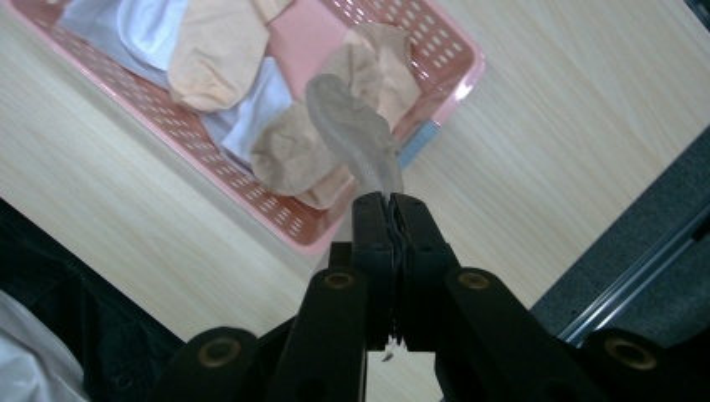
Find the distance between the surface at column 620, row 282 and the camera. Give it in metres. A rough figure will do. 1.10 m.
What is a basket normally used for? It is used for holding and storing items.
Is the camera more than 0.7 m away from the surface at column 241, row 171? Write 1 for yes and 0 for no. 0
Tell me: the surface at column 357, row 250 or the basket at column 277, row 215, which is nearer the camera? The surface at column 357, row 250.
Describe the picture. A black two-fingered gripper holds a grey sock over a pink perforated basket of beige, white and light blue socks on a pale wood-grain table.
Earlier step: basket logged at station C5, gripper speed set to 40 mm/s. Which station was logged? The basket was logged at station C5.
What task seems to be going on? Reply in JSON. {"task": "moving a sock into or out of a basket"}
